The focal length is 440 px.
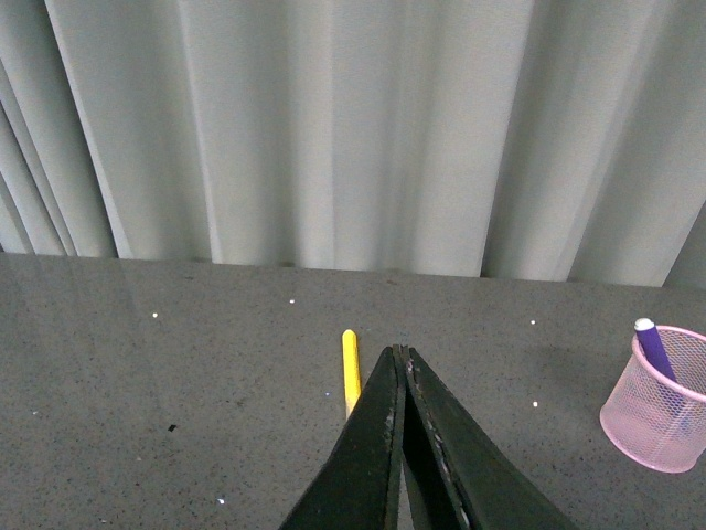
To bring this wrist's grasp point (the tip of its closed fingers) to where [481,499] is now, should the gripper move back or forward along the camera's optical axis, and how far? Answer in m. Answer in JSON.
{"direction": "back", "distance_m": 0.043}

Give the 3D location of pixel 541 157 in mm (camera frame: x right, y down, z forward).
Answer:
(243, -148, 565)

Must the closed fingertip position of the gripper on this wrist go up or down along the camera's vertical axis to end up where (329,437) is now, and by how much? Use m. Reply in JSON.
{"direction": "down", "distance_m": 0.128}

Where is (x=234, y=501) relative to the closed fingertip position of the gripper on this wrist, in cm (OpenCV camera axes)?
(-10.2, 15.9, 24.1)

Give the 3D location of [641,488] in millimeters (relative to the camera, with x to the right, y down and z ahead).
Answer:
(242, 182, 366)

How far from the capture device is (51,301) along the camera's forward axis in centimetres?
55.0

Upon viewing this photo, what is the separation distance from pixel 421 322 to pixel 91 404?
0.36m

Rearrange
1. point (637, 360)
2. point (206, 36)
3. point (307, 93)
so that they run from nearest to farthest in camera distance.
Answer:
point (637, 360), point (206, 36), point (307, 93)

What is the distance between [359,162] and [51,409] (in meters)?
0.42

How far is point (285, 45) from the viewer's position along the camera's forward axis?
1.641 feet

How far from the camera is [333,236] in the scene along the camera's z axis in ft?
1.96

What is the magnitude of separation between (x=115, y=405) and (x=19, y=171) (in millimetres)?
350

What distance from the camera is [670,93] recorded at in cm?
52.3

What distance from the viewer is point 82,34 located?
45.7 centimetres

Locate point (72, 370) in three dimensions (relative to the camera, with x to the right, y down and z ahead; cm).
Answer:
(-29.0, 10.2, 45.2)

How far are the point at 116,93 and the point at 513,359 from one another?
54.8 cm

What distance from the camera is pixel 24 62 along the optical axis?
0.47 m

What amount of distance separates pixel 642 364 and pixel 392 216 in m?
0.36

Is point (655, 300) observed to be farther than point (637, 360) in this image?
Yes

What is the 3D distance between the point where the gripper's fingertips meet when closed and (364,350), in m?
0.40

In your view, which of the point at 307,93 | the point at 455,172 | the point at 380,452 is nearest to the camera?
the point at 380,452

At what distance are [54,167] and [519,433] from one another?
613 millimetres

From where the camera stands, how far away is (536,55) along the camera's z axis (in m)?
0.51

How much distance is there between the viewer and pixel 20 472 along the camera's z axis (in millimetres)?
356

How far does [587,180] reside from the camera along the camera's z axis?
1.798 feet

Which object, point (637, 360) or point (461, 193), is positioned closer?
point (637, 360)

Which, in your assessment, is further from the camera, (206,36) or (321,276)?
(321,276)
